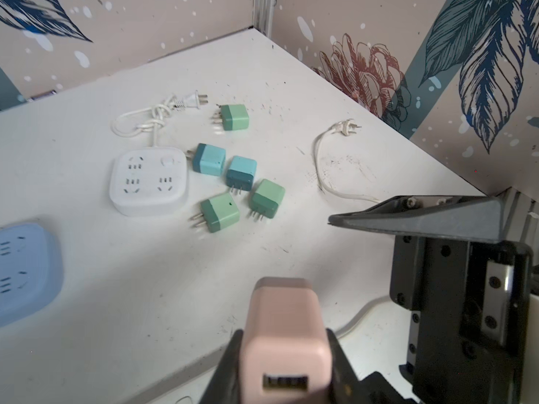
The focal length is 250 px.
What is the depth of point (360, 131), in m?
0.526
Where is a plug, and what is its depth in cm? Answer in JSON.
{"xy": [218, 215], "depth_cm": 34.1}
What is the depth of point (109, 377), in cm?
25.5
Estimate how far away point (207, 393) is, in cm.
6.5
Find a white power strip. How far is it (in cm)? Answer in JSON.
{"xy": [150, 171], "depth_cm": 35.5}
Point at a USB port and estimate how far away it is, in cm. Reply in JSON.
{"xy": [287, 382], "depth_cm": 6.9}
